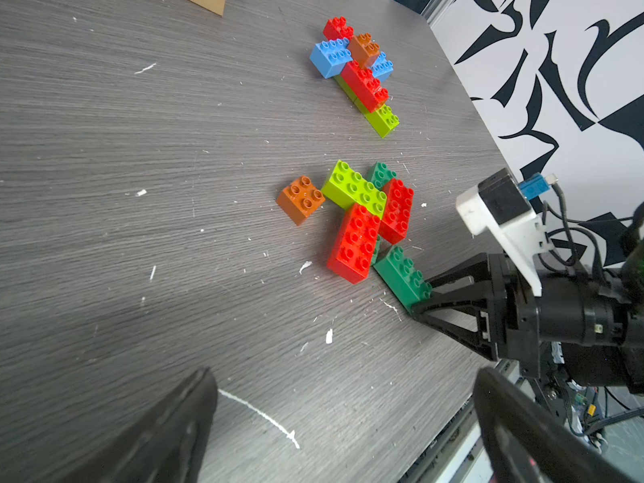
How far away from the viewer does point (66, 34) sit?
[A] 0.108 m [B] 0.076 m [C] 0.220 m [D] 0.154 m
C
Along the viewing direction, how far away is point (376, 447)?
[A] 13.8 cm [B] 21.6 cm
B
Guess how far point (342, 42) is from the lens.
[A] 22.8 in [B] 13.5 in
B
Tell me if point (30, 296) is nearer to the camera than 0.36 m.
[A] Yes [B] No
A
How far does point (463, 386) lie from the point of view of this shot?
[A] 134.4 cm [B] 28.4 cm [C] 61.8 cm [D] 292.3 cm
B
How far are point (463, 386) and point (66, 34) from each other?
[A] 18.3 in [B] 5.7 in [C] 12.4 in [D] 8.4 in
A
